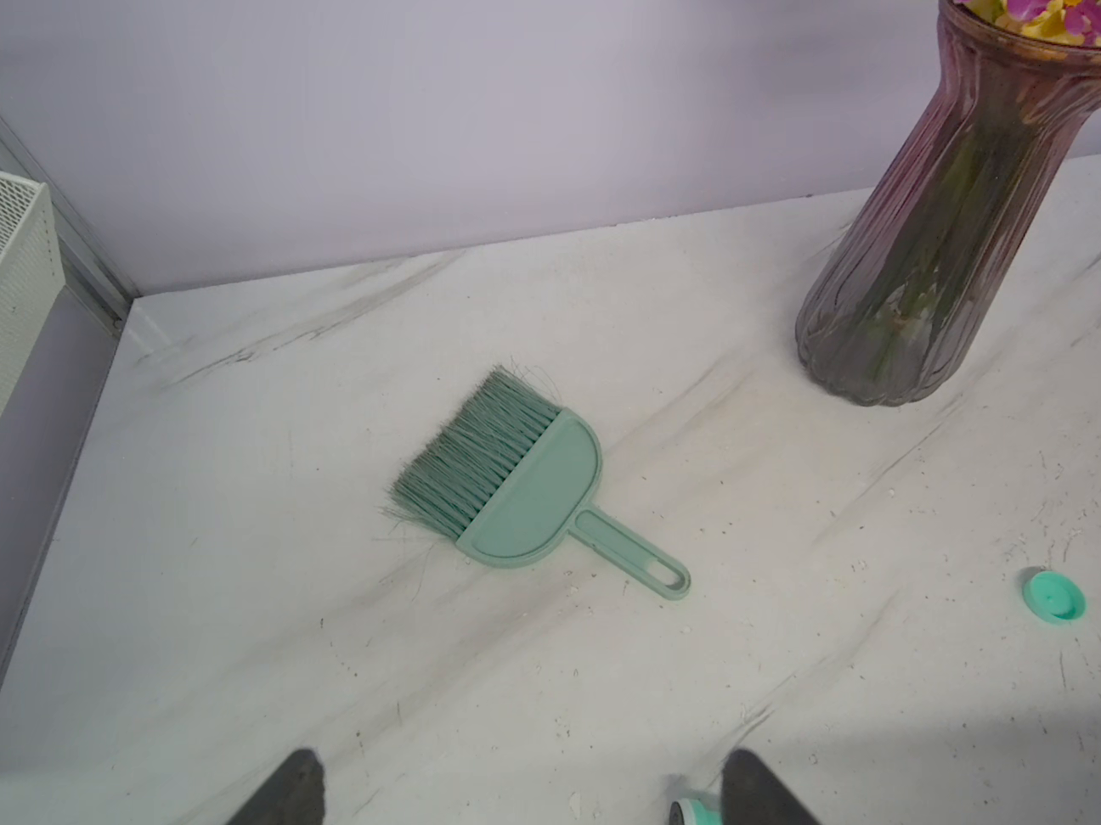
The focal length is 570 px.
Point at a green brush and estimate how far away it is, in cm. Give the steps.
Location: (499, 485)
Opposite edges: (439, 434), (687, 592)
Size in pixels = √((687 - 439)² + (592 - 434)²) = 294 px
True size ≈ 19.1 cm
Distance = focal length × true size / size in pixels = 570 × 19.1 / 294 = 37.0 cm
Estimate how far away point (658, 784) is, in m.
0.30
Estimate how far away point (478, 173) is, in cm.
48.7
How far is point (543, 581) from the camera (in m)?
0.35
